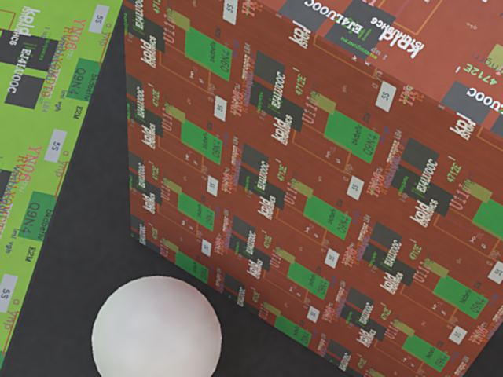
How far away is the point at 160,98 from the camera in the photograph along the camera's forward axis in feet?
1.356

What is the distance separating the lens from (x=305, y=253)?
0.441 meters

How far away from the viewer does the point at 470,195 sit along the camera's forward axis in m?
0.346

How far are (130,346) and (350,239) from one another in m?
0.108

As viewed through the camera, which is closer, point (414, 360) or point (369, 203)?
point (369, 203)

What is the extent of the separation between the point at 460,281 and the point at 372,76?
98 millimetres

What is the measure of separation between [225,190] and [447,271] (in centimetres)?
10.0

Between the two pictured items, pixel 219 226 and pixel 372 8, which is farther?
pixel 219 226

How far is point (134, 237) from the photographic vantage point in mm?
532

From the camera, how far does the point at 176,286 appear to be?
46.9cm

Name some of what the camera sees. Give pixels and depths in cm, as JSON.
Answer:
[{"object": "ball", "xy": [156, 331], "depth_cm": 45.1}]

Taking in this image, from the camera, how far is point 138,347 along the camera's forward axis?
1.479ft

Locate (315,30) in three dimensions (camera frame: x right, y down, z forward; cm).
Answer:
(2.0, -4.8, 33.0)

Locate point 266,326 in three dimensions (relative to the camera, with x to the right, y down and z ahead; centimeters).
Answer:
(0.7, 6.6, 51.7)

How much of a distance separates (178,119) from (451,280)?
11.9 centimetres

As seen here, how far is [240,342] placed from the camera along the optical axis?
51.2 centimetres

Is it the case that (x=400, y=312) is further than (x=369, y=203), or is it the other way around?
(x=400, y=312)

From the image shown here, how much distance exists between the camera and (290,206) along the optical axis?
419 millimetres
